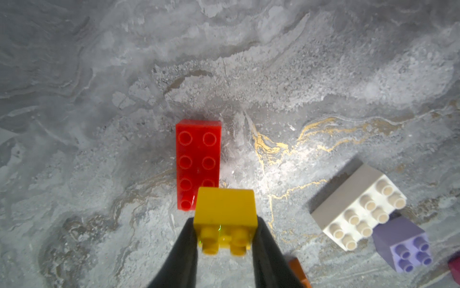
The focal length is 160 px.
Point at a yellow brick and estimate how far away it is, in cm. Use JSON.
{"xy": [226, 215], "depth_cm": 8.3}
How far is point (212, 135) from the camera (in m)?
0.110
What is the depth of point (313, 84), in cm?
12.2
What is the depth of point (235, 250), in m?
0.085
